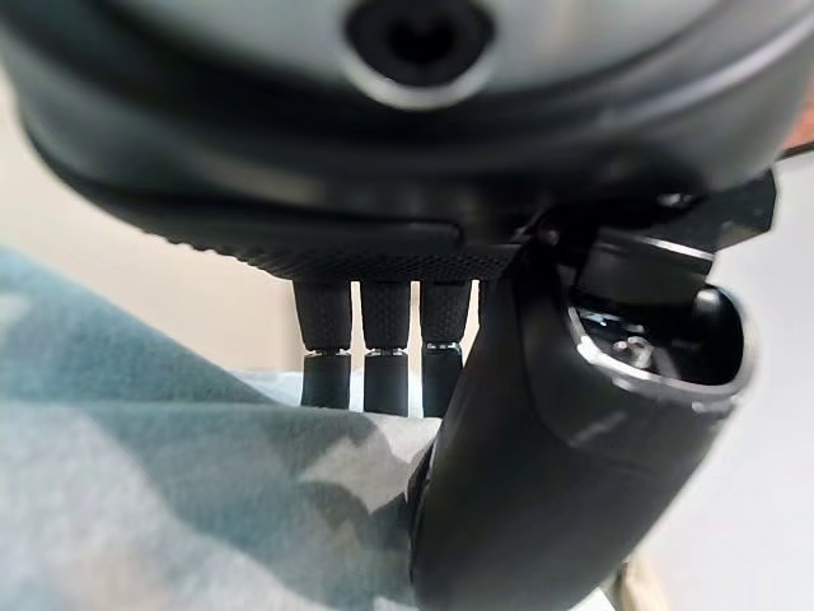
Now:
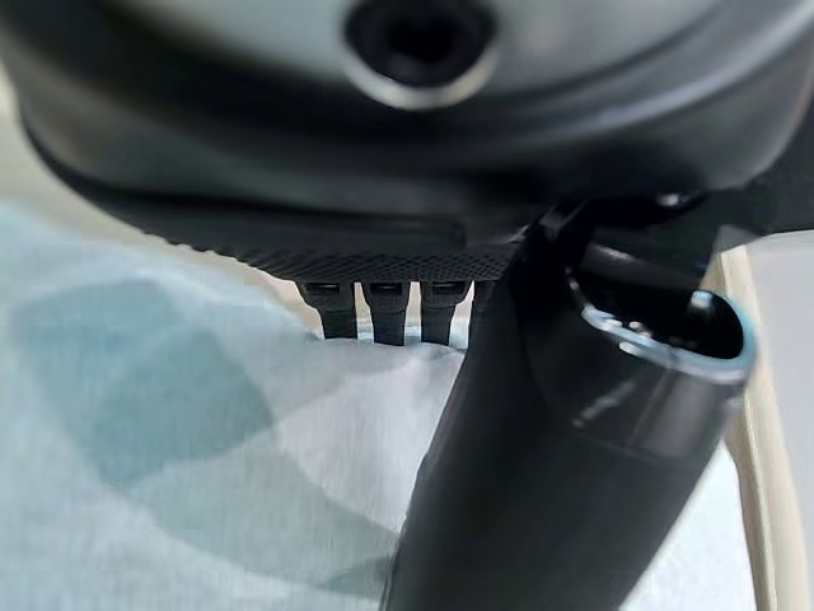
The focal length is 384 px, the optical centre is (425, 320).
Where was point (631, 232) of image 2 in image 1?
on the gripper
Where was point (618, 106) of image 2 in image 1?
on the gripper
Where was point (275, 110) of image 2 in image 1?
on the gripper
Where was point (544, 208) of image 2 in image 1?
on the gripper
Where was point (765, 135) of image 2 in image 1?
on the gripper
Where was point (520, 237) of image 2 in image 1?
on the gripper
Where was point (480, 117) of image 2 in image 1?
on the gripper
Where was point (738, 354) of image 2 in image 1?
on the gripper
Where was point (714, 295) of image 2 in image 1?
on the gripper
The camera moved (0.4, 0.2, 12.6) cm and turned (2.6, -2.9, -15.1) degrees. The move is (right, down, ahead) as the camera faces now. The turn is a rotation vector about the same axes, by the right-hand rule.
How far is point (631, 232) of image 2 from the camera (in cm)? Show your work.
Same point in image 1: it moves with the camera, so can't triangulate
Estimated depth ≈ 5.8 cm
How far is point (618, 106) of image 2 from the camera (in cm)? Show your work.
Same point in image 1: it moves with the camera, so can't triangulate
Estimated depth ≈ 4.5 cm
